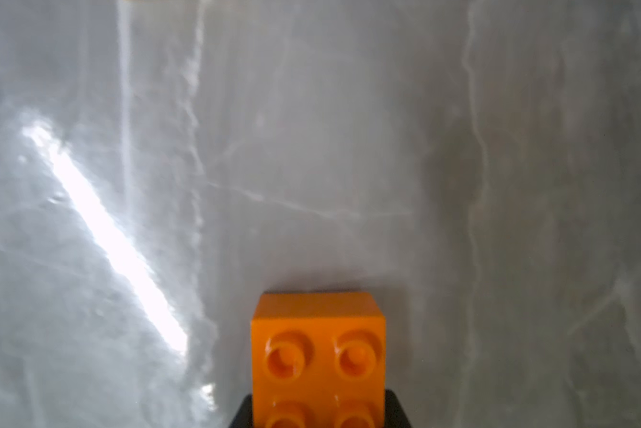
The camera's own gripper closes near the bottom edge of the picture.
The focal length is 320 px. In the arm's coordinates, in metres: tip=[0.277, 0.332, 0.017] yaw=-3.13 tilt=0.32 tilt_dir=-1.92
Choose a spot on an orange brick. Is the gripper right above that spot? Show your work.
Orange brick: at (318, 343)
Where the gripper would land: (306, 414)
Error right in the image ≈ 0.001 m
Error up in the image ≈ 0.029 m
Image right, in the arm's axes = (cos(yaw), sin(yaw)) = (cos(-3.13), sin(-3.13)) = (-1.000, -0.012)
Image up, in the arm's axes = (-sin(yaw), cos(yaw)) = (0.012, -1.000)
Move = error right · image right + error up · image up = 0.001 · (-1.000, -0.012) + 0.029 · (0.012, -1.000) = (-0.001, -0.029) m
New position = tip + move = (0.277, 0.332) + (-0.001, -0.029) = (0.276, 0.303) m
Length of the move = √((-0.001)² + (-0.029)²) = 0.029 m
Lined up (within 0.02 m)? 0.029 ≥ 0.02, so no
